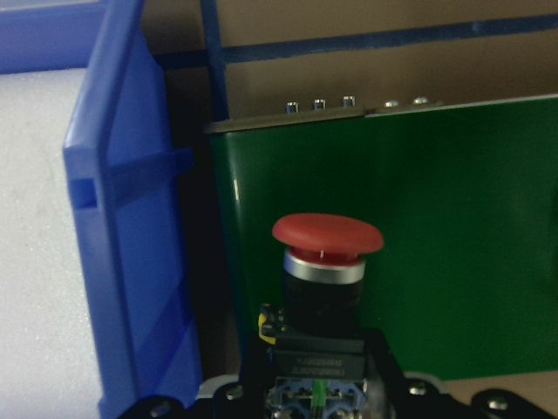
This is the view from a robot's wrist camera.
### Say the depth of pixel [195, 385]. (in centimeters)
27.6

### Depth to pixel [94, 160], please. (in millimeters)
137

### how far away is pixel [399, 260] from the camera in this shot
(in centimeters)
21.4

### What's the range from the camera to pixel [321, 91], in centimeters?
26.3

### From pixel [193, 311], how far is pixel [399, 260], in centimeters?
15.6

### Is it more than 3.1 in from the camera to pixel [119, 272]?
Yes.

